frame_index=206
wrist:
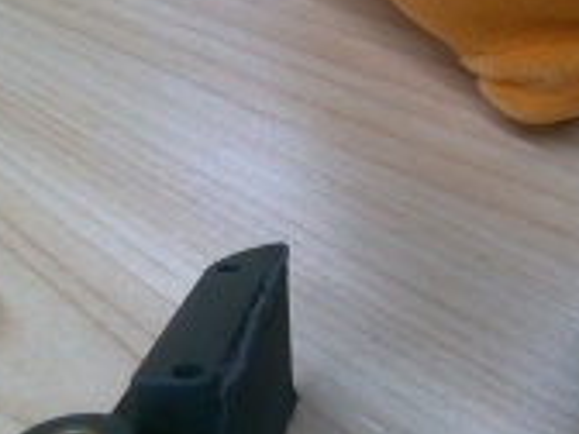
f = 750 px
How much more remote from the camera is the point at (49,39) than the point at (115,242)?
Approx. 2.9 centimetres

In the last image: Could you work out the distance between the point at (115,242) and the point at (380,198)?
Approx. 4.5 centimetres

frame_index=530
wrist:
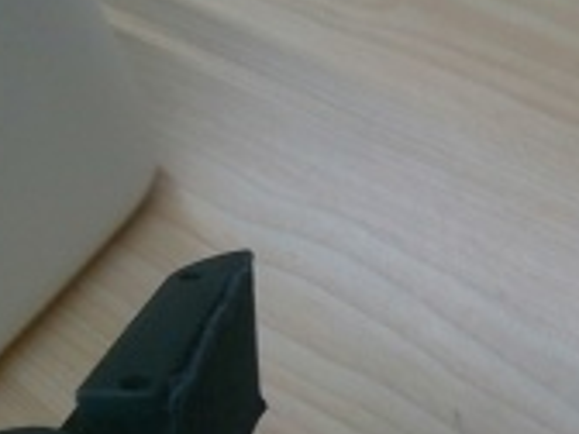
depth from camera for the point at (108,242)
Approx. 26.7 centimetres

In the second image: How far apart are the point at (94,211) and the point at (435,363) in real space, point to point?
Approx. 11.4 centimetres

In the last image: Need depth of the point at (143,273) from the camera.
Approx. 25.8 centimetres

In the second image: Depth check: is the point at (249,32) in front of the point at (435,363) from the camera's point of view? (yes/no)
No

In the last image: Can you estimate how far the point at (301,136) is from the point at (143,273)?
Approx. 7.4 centimetres

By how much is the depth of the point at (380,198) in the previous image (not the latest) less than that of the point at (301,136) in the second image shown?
14.8 centimetres

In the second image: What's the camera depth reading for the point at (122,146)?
Approx. 24.3 centimetres

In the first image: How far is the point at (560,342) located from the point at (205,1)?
Approx. 10.1 centimetres

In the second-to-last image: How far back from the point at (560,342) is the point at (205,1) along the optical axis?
Approx. 5.2 centimetres

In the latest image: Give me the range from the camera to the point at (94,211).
Approx. 24.2 centimetres

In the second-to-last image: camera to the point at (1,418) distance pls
Approx. 11.7 centimetres

